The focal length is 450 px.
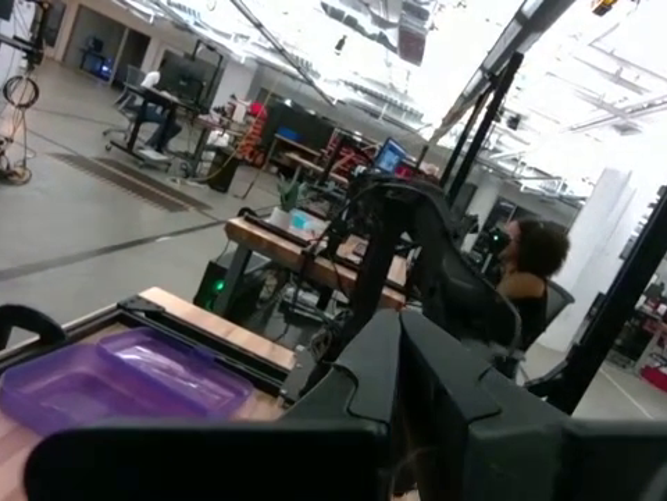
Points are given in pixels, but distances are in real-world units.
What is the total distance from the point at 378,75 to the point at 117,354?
5002 mm

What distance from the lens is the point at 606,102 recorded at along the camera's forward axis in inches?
173.88

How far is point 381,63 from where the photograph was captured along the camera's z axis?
16.690ft

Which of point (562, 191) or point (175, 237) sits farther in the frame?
point (562, 191)

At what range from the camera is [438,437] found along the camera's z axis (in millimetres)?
71

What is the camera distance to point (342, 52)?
16.969ft

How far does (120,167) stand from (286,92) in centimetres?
210.8

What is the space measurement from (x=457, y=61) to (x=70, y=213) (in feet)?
13.139

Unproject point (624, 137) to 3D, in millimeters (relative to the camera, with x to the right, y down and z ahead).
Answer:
(3121, -1217, 4595)

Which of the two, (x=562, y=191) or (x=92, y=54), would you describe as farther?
(x=92, y=54)

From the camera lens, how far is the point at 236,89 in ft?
18.181

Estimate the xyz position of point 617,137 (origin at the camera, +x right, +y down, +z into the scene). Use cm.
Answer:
(309.3, -123.5, 467.2)

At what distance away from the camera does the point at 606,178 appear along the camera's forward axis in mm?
4640

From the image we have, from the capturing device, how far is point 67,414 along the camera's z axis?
20.74 inches

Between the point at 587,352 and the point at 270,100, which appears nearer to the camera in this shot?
the point at 587,352

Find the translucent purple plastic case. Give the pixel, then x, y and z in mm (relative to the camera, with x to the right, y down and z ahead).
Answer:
(125, 383), at (-275, 176, 613)

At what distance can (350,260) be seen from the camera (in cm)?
188.8

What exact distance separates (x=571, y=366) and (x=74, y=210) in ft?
12.508
